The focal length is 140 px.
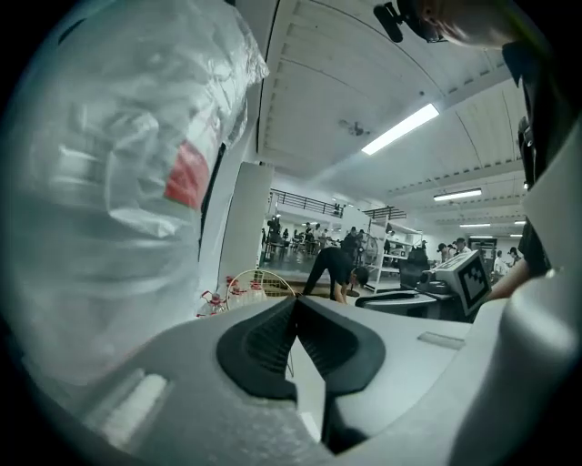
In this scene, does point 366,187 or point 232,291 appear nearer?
point 232,291

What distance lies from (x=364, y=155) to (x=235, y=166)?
2319 millimetres

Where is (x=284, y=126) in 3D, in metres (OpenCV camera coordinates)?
(-0.139, -1.743, 2.003)

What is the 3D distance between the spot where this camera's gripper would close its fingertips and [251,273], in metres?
1.54

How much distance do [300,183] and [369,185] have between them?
114.22 inches

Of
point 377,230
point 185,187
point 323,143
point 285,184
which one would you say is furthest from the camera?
point 285,184

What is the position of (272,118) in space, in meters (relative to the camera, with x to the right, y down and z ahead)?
(-0.325, -1.789, 1.865)

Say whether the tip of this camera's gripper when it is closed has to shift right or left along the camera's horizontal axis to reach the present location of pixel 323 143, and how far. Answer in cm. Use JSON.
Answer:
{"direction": "right", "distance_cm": 56.2}

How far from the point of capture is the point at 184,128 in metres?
0.09

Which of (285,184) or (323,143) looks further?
(285,184)

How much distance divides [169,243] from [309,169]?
3.56 metres

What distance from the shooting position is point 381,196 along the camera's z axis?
3698 mm

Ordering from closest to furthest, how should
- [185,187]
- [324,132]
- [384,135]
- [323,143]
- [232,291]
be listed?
[185,187], [232,291], [384,135], [324,132], [323,143]

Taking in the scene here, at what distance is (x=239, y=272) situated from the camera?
4.901 feet

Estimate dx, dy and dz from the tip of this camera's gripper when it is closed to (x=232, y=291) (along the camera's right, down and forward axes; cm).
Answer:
(-55.1, 51.6, 101.2)

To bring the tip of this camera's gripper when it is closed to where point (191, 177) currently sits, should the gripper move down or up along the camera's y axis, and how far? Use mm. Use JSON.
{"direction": "up", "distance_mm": 109}

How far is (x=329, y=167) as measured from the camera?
119.18 inches

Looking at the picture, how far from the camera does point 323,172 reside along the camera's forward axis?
332.7cm

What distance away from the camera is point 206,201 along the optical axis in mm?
1392

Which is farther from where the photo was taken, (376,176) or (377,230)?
(377,230)

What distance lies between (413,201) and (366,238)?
1991 mm

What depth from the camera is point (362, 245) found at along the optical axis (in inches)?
146.10

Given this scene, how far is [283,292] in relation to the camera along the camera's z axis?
229.9 cm

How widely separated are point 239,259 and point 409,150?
317.2cm

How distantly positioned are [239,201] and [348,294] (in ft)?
9.40

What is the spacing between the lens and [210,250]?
55.02 inches

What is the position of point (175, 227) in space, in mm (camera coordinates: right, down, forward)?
(-123, -1, 120)
